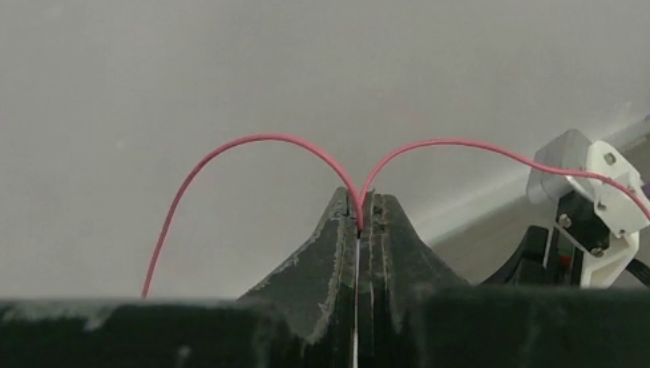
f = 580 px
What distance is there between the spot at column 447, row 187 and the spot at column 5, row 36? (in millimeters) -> 440 mm
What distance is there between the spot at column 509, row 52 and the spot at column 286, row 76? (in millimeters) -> 226 mm
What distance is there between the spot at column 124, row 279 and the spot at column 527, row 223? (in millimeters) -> 408 mm
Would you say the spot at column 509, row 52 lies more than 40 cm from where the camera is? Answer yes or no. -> yes
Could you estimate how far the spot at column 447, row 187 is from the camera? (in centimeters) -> 61.9 cm
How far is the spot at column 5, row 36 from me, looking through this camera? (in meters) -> 0.306 m
